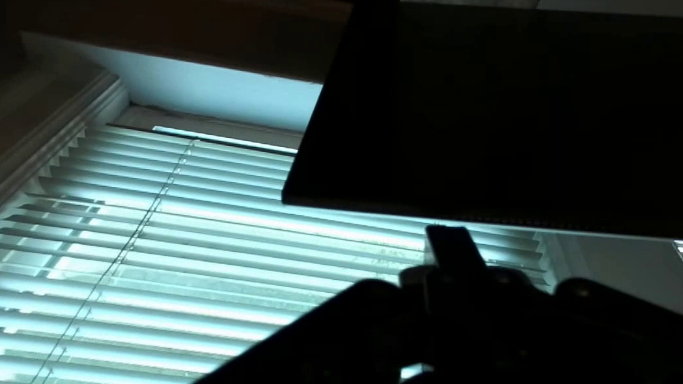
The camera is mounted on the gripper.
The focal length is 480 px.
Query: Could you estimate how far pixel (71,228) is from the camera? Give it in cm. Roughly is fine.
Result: Pixel (71,228) sits about 50 cm away.
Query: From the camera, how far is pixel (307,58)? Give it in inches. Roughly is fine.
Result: I'd estimate 32 in.
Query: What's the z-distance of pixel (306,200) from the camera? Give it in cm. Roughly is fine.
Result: 18 cm or so.
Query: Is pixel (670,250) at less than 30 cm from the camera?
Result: no
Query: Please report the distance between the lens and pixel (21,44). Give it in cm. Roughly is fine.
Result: Close to 75 cm.
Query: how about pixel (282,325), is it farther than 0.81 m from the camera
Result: no
